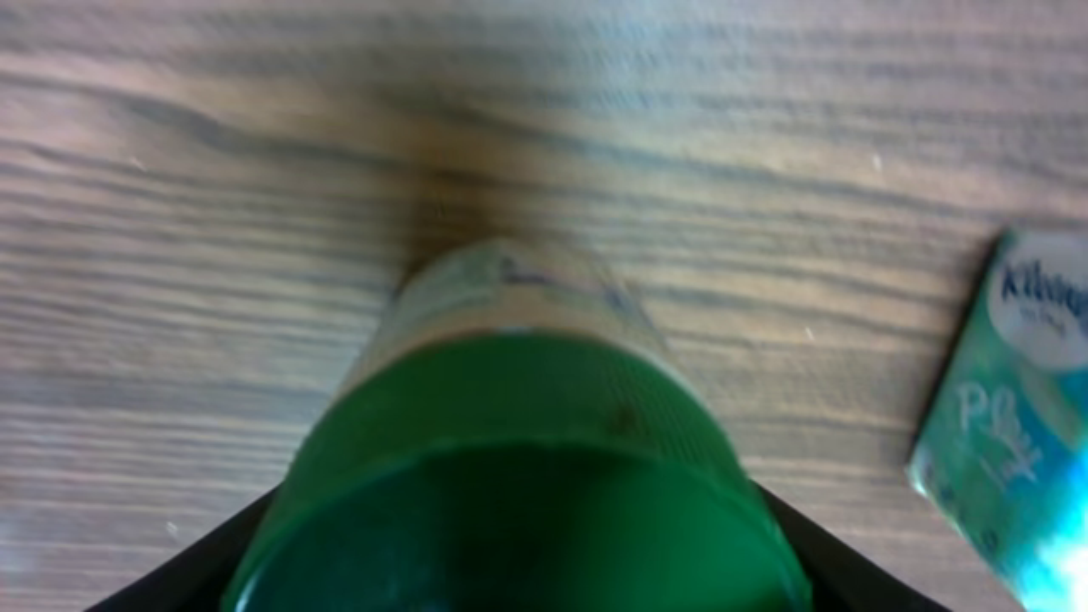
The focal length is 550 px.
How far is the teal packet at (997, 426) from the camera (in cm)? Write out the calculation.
Actual span ≈ 7.5 cm
Edges: (997, 250), (997, 573)
Span in the image = 573 - 250 = 323 px
Distance = focal length * actual span / span in the image = 550 * 7.5 / 323 = 12.8 cm
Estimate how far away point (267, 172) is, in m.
0.121
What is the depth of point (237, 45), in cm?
11.3
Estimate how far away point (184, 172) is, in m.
0.120
